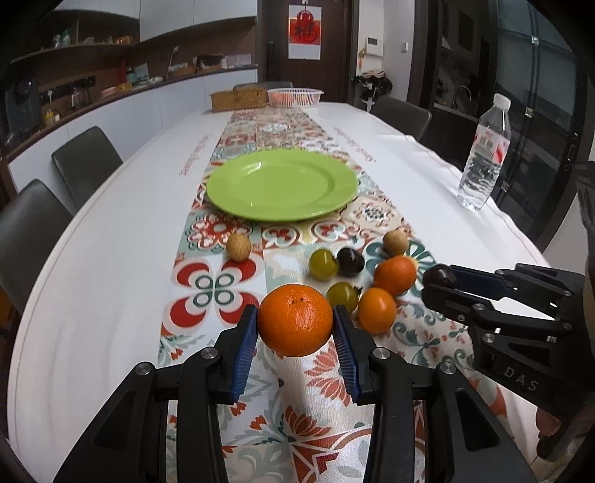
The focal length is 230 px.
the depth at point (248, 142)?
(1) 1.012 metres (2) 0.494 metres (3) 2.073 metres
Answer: 2
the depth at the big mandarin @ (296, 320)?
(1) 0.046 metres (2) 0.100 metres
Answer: 2
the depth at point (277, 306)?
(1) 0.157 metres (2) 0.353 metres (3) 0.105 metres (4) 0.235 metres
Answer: 3
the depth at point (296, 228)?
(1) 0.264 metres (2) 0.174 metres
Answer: 1
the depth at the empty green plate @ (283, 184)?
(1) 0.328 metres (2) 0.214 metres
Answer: 1
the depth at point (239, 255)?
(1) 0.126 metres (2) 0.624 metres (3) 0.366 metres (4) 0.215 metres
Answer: 4
